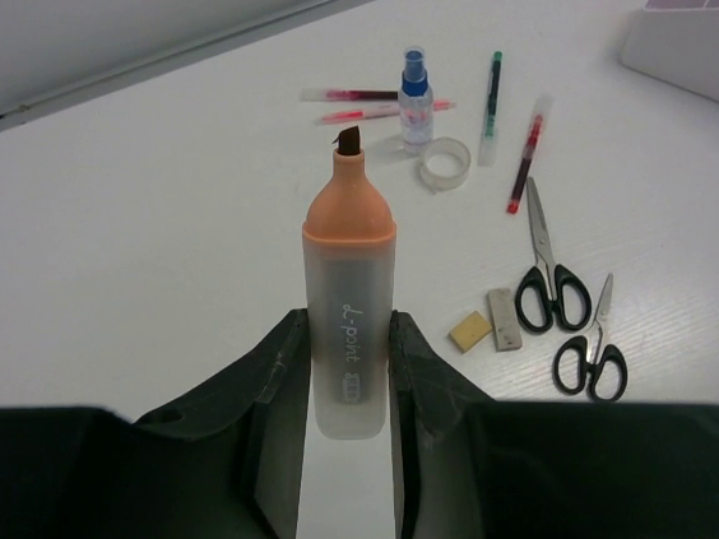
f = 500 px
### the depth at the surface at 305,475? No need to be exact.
42 cm.

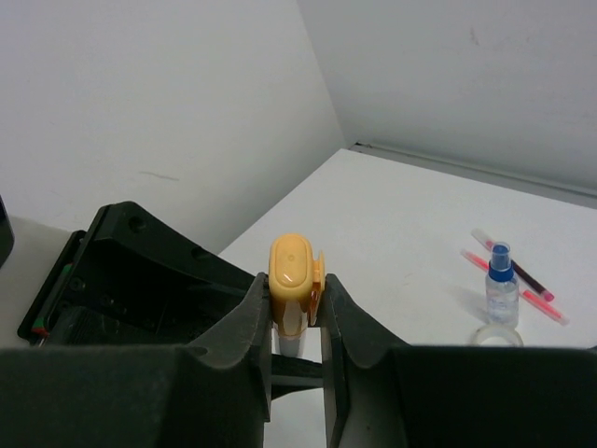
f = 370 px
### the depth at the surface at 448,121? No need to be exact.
67 cm.

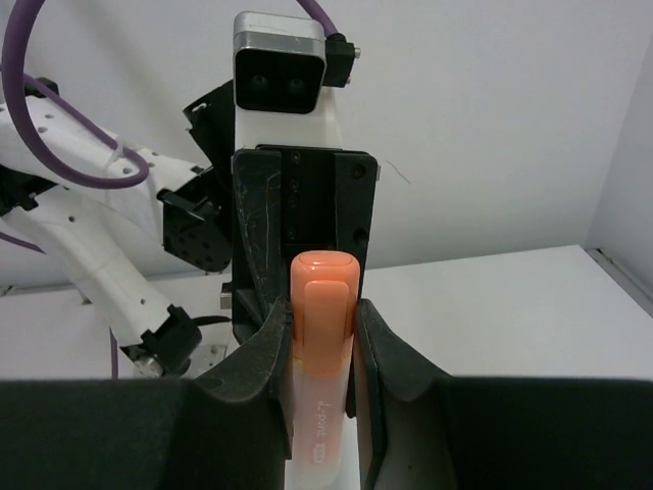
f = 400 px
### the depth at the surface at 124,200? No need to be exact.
33 cm.

